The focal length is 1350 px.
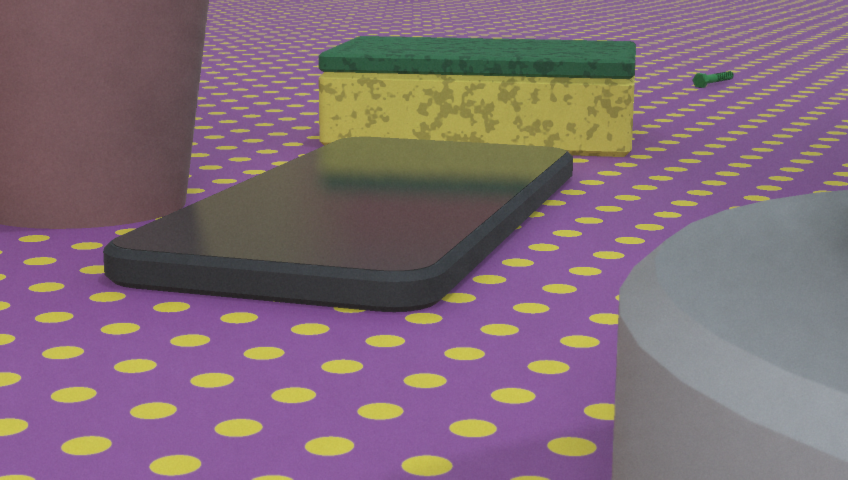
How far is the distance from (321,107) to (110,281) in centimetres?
16.8

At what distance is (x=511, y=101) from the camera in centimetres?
42.6

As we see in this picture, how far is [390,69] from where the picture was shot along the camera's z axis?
430 millimetres

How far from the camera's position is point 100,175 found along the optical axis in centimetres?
32.4

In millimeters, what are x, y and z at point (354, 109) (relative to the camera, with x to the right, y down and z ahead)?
(-22, -42, 435)

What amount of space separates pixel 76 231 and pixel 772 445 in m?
0.236

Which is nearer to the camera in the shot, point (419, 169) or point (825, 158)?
point (419, 169)

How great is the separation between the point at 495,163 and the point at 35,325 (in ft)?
0.508

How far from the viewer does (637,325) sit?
14.6 centimetres

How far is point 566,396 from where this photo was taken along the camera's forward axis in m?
0.216

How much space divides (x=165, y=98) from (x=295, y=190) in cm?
3.9

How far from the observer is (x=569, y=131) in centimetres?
42.6

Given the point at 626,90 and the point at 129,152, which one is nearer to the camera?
the point at 129,152

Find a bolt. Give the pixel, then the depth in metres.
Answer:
[706,80], 0.595 metres

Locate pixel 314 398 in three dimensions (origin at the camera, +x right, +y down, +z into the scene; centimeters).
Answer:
(-1.7, 2.5, 21.4)

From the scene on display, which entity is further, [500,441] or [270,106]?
[270,106]

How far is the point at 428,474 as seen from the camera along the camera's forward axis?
18.5 cm

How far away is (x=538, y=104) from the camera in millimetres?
425
